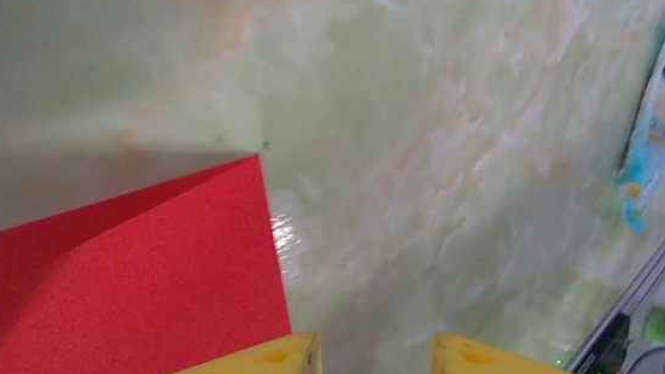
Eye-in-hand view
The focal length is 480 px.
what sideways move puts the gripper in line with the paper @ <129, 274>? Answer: 71 millimeters left
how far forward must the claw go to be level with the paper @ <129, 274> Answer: 36 millimeters
